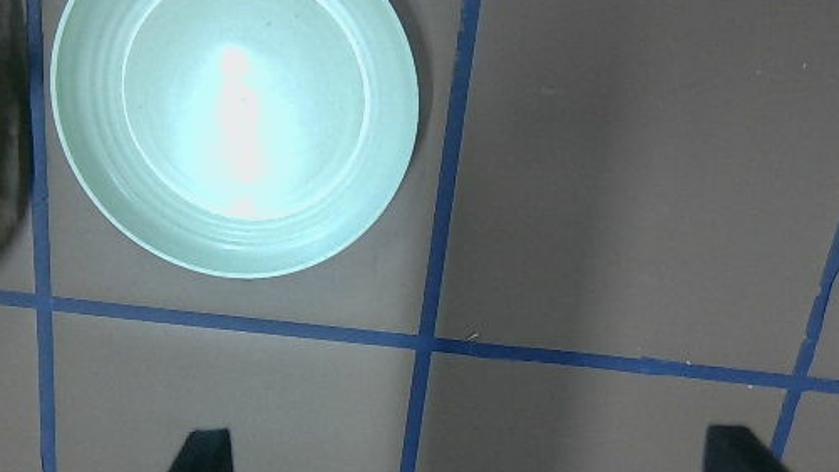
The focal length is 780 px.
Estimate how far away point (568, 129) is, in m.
0.446
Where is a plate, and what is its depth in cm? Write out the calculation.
Position in the image: (235, 89)
Opposite edges: (51, 92), (417, 92)
Size in the image = 417 - 51 = 366 px
Actual size ≈ 19.6 cm
Depth = focal length × actual size / size in the image = 780 × 19.6 / 366 = 41.8 cm
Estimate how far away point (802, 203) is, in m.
0.459
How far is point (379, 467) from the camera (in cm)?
51.9
